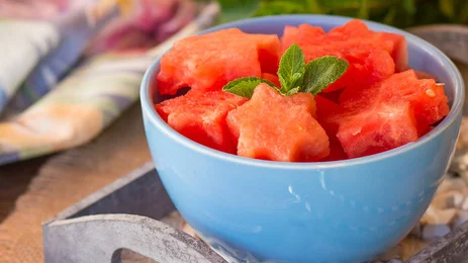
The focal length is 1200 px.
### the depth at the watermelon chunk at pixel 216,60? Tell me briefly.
Looks like 0.531m.

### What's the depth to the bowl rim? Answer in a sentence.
I'd estimate 0.488m.

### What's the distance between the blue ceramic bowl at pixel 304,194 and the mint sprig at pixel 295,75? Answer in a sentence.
It comes to 0.053m.

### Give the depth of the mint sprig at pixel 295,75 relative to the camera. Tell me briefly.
About 0.512m from the camera.

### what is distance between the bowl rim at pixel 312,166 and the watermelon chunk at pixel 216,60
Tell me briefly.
Somewhere around 0.076m.

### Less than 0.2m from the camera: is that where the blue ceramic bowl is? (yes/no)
No.

